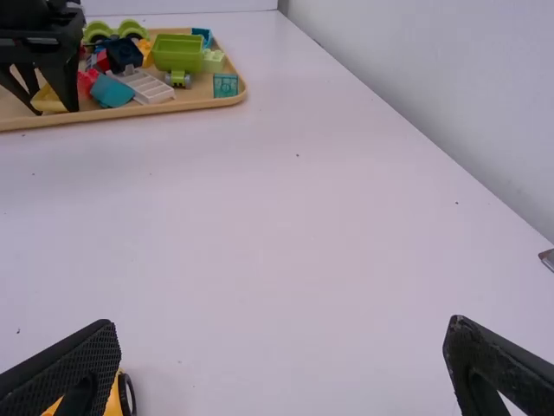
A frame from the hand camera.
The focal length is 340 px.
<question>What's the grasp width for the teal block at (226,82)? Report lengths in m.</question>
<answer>About 0.033 m, judging by the image.</answer>
